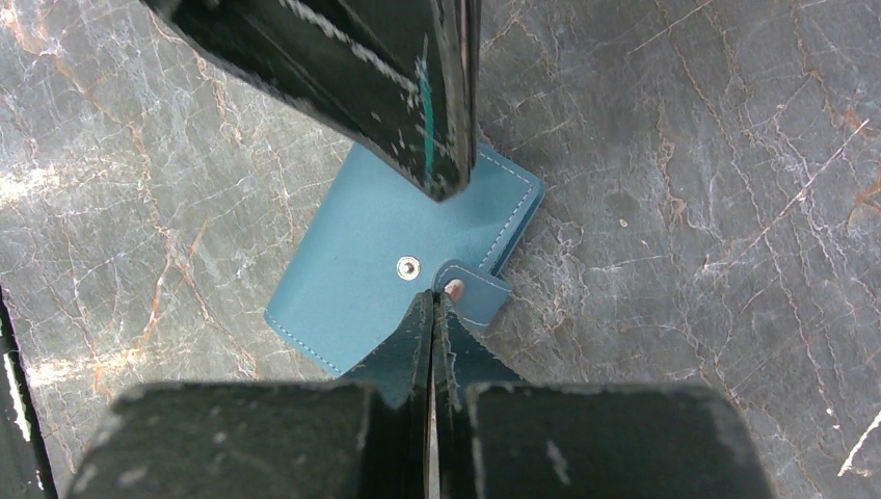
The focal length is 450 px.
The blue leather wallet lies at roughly 17cm from the camera.
